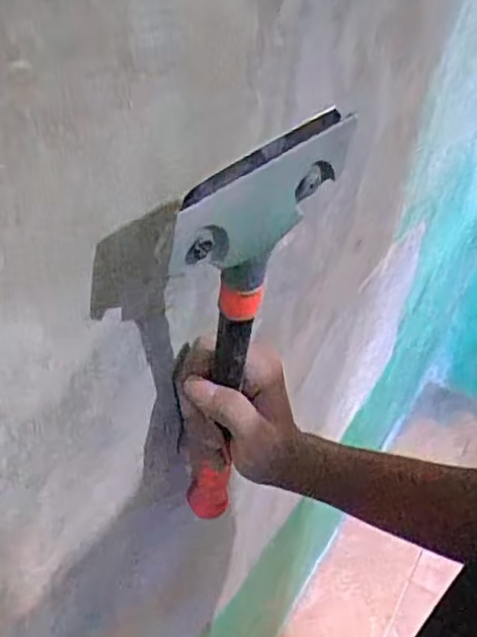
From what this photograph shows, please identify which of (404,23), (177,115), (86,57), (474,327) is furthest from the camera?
(474,327)

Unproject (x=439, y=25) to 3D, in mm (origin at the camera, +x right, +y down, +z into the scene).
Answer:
(185, -263, 662)

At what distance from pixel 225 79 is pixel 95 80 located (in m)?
0.098

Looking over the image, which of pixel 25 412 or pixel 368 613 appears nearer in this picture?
pixel 25 412

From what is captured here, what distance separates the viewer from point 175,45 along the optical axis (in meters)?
0.293

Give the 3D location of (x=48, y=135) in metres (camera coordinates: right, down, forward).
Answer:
(-0.068, -0.064, 0.249)

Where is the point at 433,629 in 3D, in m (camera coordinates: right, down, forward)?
(0.468, 0.738, 1.469)

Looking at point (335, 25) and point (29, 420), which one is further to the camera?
point (335, 25)

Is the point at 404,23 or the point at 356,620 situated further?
the point at 356,620

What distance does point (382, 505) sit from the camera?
17.81 inches

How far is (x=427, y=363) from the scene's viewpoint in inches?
80.14

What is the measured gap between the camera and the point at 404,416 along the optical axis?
2.119m

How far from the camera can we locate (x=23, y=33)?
8.81 inches

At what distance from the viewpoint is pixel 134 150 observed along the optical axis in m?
0.298

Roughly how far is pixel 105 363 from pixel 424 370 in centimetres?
182.6

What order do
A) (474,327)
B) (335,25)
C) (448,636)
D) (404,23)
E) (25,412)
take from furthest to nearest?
1. (474,327)
2. (448,636)
3. (404,23)
4. (335,25)
5. (25,412)

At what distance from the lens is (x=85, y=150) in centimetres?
27.0

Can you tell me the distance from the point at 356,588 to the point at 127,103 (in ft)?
5.196

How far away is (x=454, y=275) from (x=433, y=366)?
14.93 inches

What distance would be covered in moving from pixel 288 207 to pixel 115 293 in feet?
0.291

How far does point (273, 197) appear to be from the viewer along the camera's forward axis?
304mm

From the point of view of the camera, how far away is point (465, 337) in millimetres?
2040

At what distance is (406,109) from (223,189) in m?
0.453
